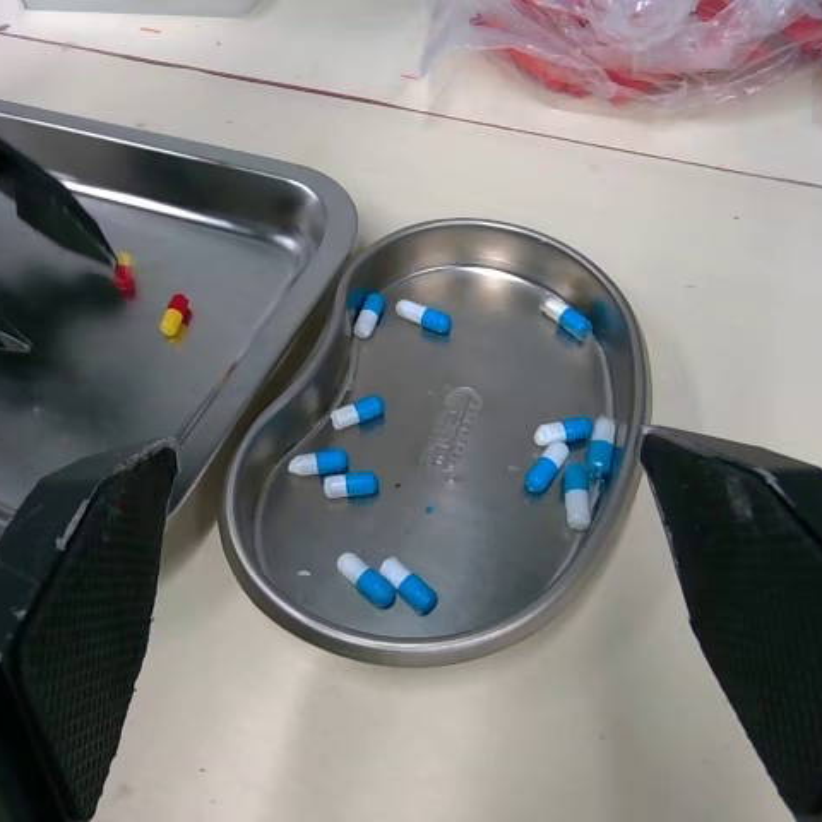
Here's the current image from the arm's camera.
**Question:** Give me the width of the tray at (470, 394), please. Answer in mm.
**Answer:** 112 millimeters

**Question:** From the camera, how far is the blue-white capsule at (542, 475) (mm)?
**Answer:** 214 millimeters

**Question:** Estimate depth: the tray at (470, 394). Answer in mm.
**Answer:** 243 millimeters

